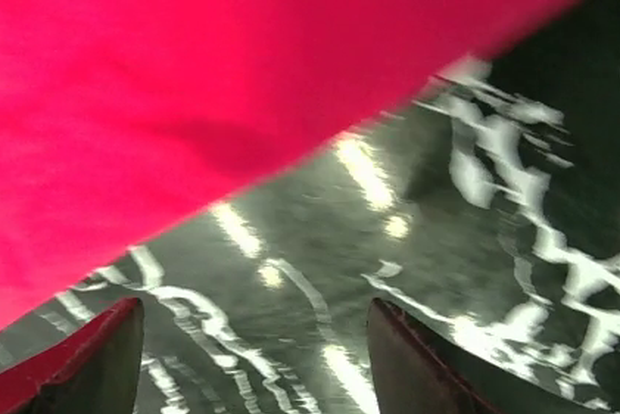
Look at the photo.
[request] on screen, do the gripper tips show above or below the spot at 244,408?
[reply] Above
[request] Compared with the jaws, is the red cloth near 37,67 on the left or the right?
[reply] Left
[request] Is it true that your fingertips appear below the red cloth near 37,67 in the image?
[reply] Yes
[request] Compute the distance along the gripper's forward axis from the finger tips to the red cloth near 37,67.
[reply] About 7 centimetres
